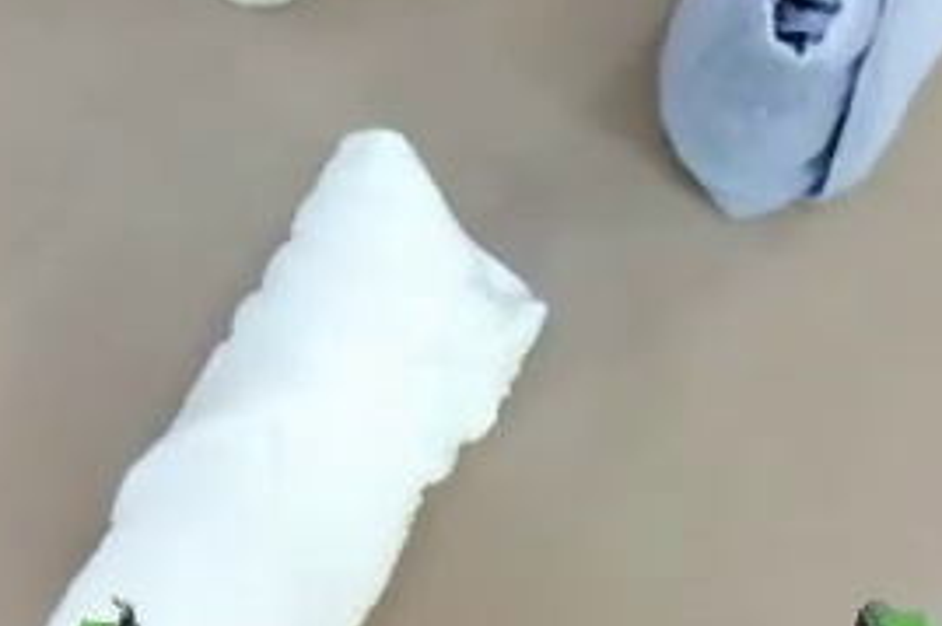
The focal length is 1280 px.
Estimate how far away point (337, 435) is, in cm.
39.3
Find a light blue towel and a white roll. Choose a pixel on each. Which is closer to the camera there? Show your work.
Light blue towel: pixel (821, 15), depth ≈ 31.2 cm
White roll: pixel (260, 522), depth ≈ 38.8 cm
Comparison: 31.2 < 38.8
Closer to the camera: light blue towel
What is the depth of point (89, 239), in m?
0.45
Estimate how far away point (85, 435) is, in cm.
44.7
